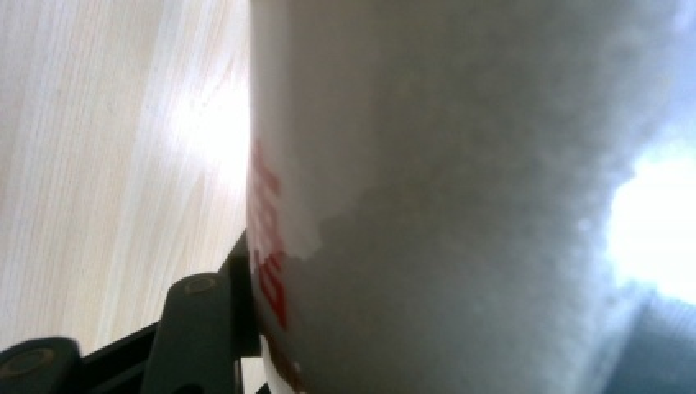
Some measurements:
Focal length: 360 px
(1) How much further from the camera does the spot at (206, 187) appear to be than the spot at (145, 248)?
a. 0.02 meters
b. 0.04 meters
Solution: b
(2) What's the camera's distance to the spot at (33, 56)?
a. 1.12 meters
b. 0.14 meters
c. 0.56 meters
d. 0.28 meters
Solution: b
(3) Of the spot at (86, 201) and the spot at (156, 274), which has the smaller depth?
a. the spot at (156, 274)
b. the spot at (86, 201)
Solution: b
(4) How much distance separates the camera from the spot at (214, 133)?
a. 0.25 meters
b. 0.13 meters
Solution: a
